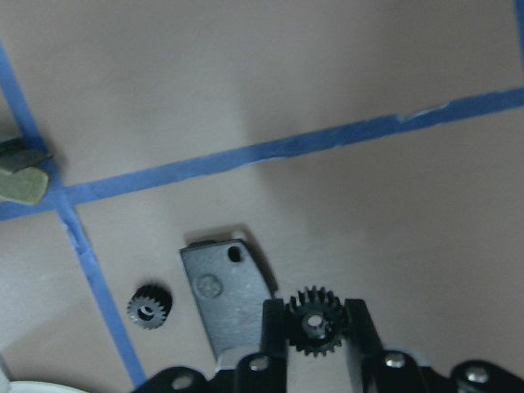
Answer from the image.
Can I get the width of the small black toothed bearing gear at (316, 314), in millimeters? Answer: 19
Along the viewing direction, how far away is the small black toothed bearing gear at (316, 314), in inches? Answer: 6
